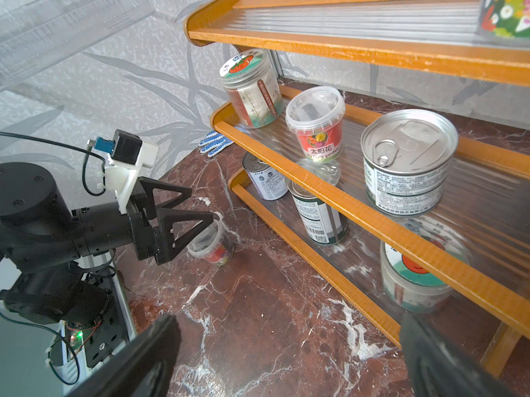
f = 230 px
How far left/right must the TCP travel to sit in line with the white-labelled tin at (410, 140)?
11 cm right
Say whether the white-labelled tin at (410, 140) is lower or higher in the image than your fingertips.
higher
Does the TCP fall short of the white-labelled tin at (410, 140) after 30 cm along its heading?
nope
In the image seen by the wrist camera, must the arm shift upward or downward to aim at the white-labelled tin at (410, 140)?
up
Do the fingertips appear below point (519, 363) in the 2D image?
nope
